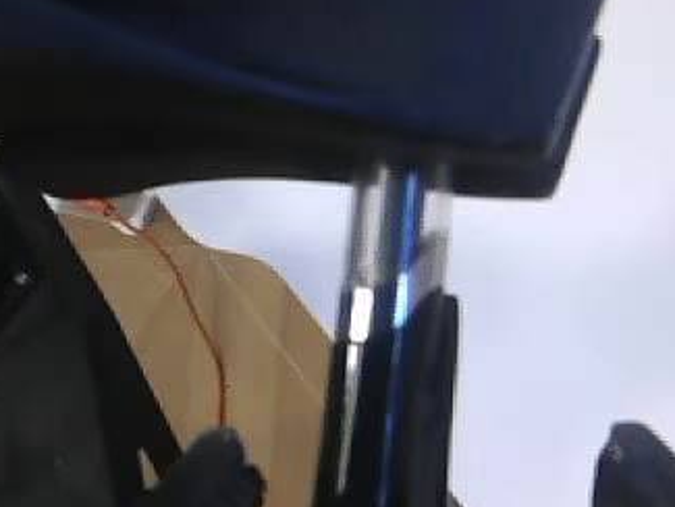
distance from camera to point <501, 82> (centimetres)? Around 11.2 cm.
distance from camera to point <71, 447> (centimetres)? Around 54.1 cm.
distance from camera to point <67, 279> (centimetres)? Around 53.4 cm.
distance from camera to point <376, 34> (centimetres)? Around 11.1 cm.
distance from camera to point <258, 445> (centimetres)? Around 148.1 cm.
distance from camera to point <489, 113> (centimetres)? Around 11.2 cm.
